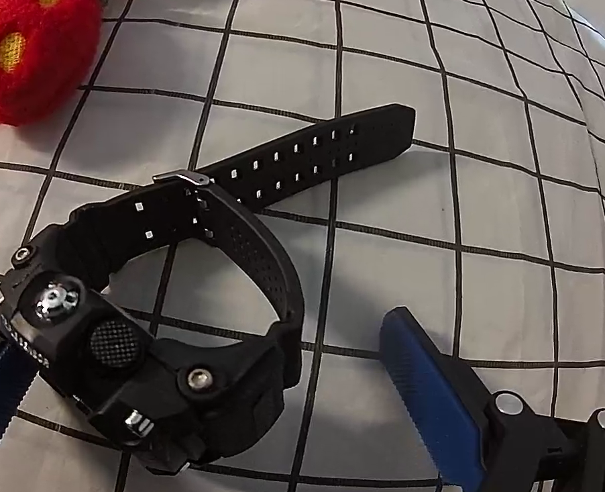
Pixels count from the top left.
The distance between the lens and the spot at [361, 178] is 13.8 cm.
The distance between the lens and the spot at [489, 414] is 7.4 cm.
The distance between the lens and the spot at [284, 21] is 15.9 cm.
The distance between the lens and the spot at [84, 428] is 9.5 cm.
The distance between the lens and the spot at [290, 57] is 15.2 cm.
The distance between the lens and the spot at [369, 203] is 13.6 cm.
